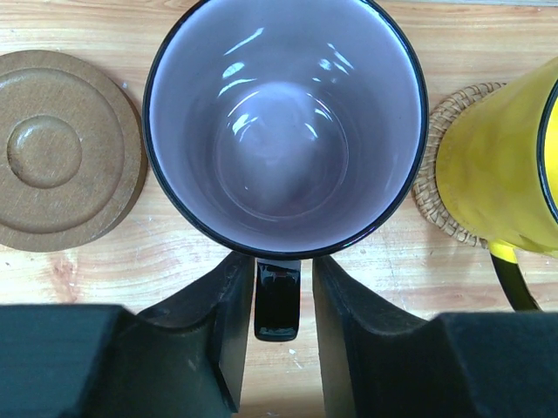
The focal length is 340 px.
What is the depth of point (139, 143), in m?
0.19
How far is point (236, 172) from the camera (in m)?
0.14
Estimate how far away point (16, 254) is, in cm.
19.4
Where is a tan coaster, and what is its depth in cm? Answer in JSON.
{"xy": [74, 161], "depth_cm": 18.9}
